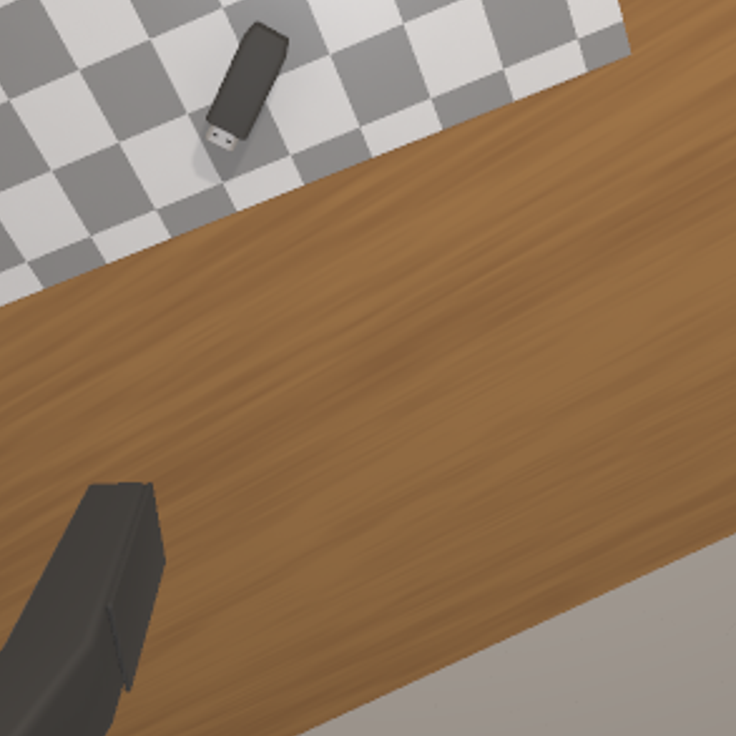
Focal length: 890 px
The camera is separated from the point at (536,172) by 14.6 inches.
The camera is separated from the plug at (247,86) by 13.3 inches.
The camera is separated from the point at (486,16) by 13.3 inches.
